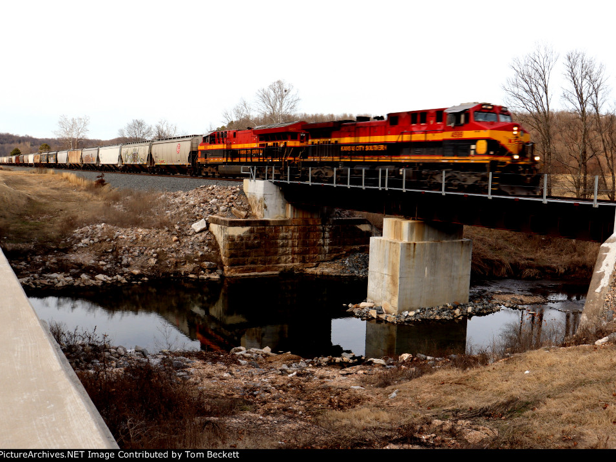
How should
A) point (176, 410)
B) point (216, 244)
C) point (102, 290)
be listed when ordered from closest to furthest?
point (176, 410)
point (102, 290)
point (216, 244)

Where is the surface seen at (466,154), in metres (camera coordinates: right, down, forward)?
(6.32, -3.07, 19.38)

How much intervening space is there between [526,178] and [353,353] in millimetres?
9359

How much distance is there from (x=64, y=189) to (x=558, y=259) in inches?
1633

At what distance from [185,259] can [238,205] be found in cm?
511

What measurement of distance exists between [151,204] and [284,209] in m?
10.0

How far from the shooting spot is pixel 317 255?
1226 inches

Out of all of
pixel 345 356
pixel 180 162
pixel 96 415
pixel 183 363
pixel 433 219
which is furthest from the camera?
pixel 180 162

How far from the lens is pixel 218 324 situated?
2070cm

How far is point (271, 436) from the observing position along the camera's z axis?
727cm

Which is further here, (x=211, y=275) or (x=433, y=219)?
(x=211, y=275)

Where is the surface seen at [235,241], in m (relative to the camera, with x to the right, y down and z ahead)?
(-4.32, 0.61, 29.16)

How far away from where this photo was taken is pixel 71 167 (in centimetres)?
6578

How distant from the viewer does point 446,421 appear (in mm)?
7501

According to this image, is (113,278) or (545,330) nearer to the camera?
(545,330)

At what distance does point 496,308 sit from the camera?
21.8m

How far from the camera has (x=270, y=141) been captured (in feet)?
106

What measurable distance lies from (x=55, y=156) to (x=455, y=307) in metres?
65.8

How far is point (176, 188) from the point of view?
36.1m

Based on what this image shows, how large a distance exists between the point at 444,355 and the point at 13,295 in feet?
39.7

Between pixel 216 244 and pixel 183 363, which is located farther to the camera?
pixel 216 244

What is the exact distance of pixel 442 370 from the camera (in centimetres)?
1136

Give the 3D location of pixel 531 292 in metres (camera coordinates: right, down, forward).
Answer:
(11.41, 3.12, 24.65)
